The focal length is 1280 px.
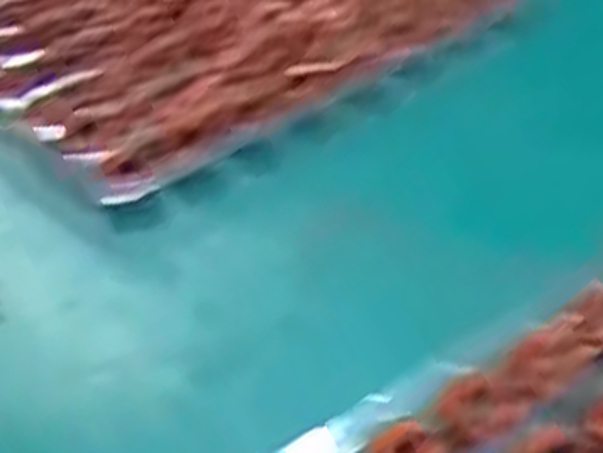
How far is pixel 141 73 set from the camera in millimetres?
615

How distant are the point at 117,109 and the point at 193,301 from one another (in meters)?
0.124

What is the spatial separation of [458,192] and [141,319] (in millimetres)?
162

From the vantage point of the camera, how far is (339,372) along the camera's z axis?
0.495 meters

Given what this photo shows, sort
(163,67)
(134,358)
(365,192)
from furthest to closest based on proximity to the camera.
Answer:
(163,67) > (365,192) > (134,358)

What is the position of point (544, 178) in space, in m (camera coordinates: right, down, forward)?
(0.114, -0.022, 0.610)

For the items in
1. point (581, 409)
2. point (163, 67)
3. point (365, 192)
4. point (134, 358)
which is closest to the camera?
point (581, 409)

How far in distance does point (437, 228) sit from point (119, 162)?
0.145 meters

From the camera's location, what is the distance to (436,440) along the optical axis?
421 mm

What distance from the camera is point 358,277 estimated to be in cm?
52.2

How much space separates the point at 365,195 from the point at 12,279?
0.155 m

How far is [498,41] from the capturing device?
2.122ft

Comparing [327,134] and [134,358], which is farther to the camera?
[327,134]

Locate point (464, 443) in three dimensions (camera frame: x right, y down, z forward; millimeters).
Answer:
(53, 70, 420)

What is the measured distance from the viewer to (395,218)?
1.802 feet

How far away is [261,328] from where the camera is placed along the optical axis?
0.496m

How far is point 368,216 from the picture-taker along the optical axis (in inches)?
21.56

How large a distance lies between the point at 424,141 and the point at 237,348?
15.5 centimetres

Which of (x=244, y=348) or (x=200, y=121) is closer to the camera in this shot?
(x=244, y=348)

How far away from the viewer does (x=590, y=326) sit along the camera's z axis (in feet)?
1.473

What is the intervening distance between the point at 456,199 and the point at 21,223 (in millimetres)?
193

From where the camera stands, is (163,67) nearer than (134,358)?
No

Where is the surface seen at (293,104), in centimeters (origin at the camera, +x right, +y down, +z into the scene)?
(-0.4, -5.7, 60.1)
